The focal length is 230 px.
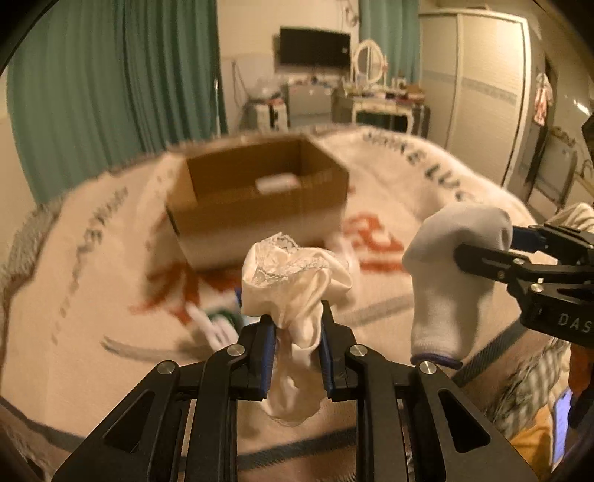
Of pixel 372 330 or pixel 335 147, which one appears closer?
pixel 372 330

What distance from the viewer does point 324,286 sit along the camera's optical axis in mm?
105

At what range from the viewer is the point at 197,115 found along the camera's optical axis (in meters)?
1.819

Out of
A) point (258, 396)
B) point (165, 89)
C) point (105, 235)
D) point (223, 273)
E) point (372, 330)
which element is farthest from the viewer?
point (165, 89)

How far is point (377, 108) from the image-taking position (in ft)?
5.840

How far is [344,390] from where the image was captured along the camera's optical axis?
63 millimetres

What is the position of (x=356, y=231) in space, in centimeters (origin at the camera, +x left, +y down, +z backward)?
(-9.6, -2.7, -34.3)

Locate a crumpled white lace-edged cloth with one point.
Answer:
[293, 282]

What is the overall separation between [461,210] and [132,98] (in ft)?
8.141

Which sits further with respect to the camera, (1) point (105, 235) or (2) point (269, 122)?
(2) point (269, 122)

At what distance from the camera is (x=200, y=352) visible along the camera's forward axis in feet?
0.709

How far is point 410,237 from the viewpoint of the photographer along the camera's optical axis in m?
0.333

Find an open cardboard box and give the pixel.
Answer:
(256, 193)

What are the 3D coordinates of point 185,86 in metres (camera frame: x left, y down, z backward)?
(1.026, -1.540, -1.574)

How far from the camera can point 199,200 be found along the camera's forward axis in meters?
0.395

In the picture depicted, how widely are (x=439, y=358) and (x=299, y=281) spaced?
4.65 inches

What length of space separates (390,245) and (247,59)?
87.67 inches

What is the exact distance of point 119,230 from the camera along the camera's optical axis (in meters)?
0.361

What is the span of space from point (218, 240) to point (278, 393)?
194 mm
